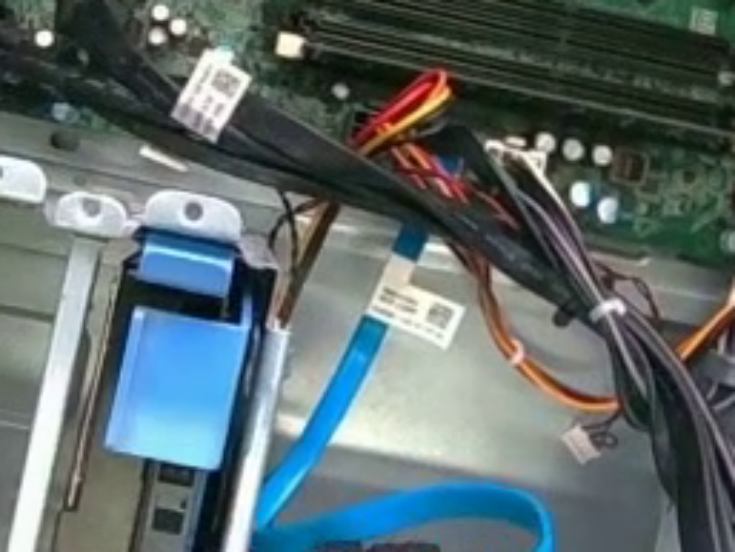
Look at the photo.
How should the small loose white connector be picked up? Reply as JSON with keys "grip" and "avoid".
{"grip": "pinch the plastic housing gently", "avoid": "pulling on its thin wires"}
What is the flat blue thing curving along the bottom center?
A flat blue cable
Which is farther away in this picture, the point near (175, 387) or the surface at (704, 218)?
The surface at (704, 218)
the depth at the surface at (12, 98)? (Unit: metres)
Approx. 0.330 m
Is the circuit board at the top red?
No, the circuit board is green.
